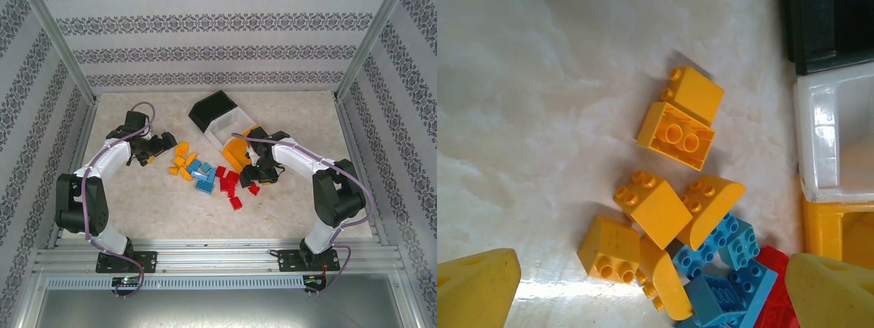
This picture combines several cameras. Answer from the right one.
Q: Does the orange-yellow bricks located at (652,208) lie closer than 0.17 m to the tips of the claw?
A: Yes
